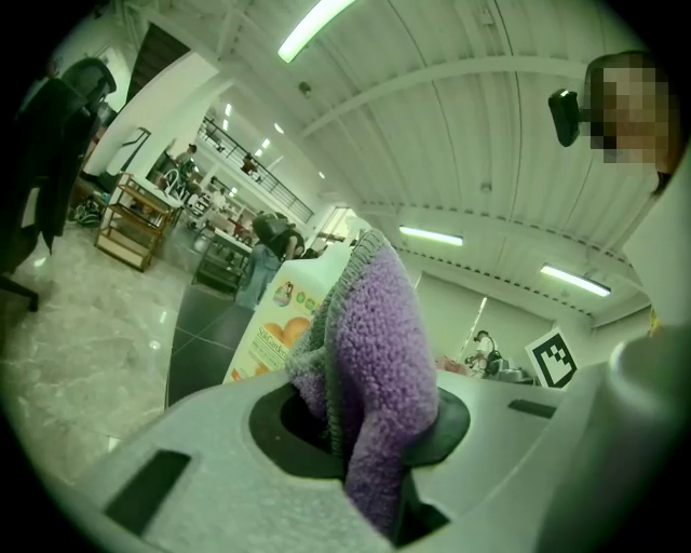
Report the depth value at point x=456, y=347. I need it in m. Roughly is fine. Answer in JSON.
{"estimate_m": 3.4}

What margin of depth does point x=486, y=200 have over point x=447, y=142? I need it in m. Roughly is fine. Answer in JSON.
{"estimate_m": 0.4}

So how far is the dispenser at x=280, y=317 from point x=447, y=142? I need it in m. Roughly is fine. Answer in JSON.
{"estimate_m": 2.3}

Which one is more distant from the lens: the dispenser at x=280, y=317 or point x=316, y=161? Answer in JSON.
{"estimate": "point x=316, y=161"}

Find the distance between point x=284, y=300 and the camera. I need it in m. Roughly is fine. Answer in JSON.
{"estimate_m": 0.2}

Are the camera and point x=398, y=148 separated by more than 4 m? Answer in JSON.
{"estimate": false}

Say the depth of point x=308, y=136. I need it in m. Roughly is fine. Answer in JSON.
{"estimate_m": 2.3}

